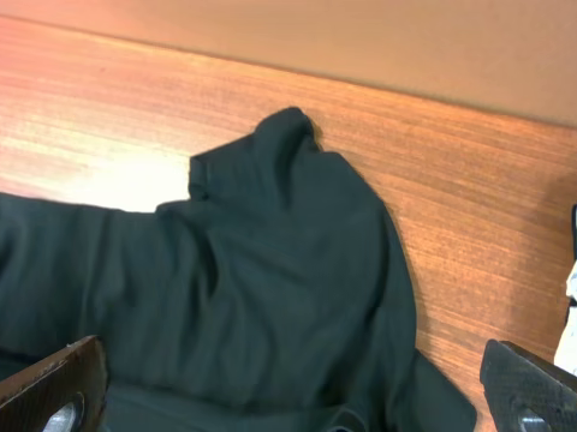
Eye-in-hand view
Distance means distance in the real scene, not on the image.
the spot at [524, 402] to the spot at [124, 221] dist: 41 cm
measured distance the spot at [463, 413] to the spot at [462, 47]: 30 cm
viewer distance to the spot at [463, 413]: 29 cm
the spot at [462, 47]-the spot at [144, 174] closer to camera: the spot at [462, 47]
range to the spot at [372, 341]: 32 cm
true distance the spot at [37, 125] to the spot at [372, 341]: 48 cm
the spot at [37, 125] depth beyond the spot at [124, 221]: 8 cm
